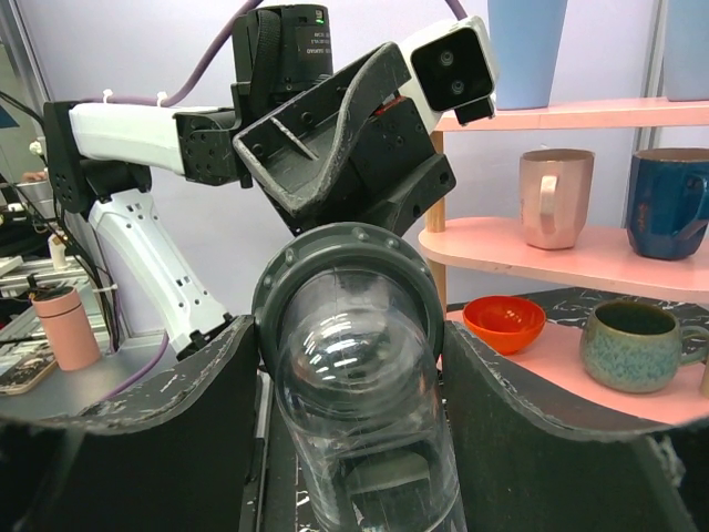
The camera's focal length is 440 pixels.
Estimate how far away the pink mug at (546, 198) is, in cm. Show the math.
Real size ~ 7.3 cm
Edge pixels: (521, 198), (588, 198)
Size in pixels = 588 - 521 = 67 px
Distance from the camera = focal length * real size / size in pixels = 440 * 7.3 / 67 = 47.9 cm
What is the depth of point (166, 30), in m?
0.656
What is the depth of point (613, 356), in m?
0.501
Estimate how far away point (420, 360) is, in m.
0.129
